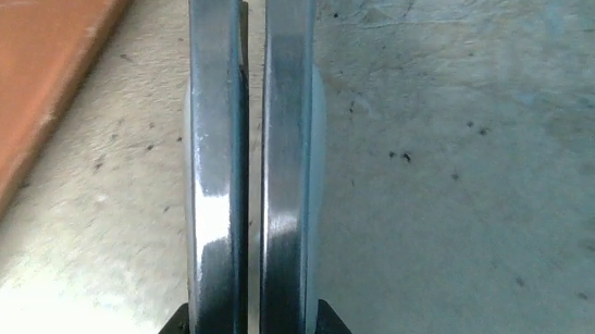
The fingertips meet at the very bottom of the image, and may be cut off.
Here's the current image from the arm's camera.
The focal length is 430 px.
left/right + up/down from the gripper's centerline to the brown tray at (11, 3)
Use m. No need to be exact.
left 0.06 m, then up 0.06 m
Distance the end effector must still advance to draw level with the brown tray? Use m. No need to be exact.
approximately 0.04 m
